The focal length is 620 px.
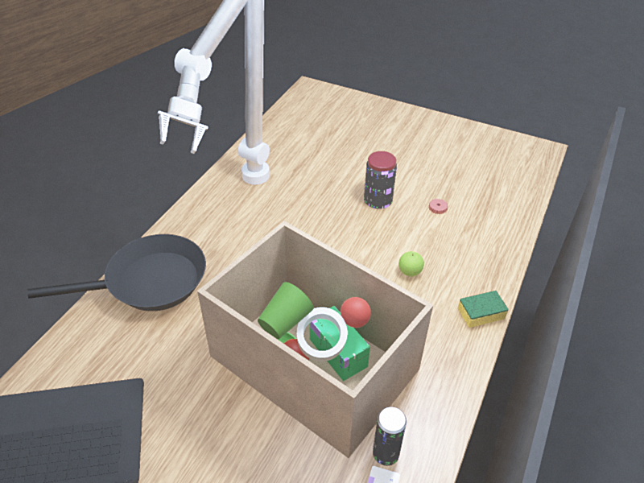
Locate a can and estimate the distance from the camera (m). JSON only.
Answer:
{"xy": [389, 435], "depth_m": 1.102}

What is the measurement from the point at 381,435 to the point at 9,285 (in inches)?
79.50

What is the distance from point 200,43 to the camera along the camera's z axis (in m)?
1.48

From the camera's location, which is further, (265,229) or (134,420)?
(265,229)

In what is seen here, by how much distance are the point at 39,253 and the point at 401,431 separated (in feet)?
6.95

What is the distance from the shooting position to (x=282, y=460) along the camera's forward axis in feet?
3.91

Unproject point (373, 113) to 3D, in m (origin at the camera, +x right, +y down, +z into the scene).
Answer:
(0.170, -0.425, 2.055)

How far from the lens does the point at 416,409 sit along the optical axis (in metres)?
1.27

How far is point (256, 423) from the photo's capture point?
4.095 ft

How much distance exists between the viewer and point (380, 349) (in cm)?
137.6

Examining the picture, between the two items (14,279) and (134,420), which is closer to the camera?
(134,420)

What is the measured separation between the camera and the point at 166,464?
3.883ft

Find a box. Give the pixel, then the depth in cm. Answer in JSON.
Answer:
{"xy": [349, 353], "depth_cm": 127.5}

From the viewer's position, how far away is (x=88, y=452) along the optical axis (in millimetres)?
1186

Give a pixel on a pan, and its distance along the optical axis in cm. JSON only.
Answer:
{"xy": [146, 274], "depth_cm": 152.7}

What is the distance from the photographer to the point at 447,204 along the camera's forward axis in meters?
1.73

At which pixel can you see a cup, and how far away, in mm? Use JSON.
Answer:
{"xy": [285, 311], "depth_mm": 1178}

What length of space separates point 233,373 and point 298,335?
0.653 ft

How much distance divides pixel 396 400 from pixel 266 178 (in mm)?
783

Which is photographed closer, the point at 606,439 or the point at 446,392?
the point at 446,392

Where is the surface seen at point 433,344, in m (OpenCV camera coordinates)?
(0.251, 0.233, 1.390)
